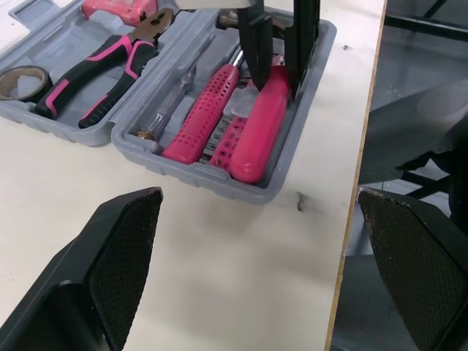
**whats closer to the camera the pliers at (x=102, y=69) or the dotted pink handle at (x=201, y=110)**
the dotted pink handle

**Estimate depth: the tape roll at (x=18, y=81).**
0.236 meters

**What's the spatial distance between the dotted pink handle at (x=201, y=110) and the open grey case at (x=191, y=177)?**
0.055 meters

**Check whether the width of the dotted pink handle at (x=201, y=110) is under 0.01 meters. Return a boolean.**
false

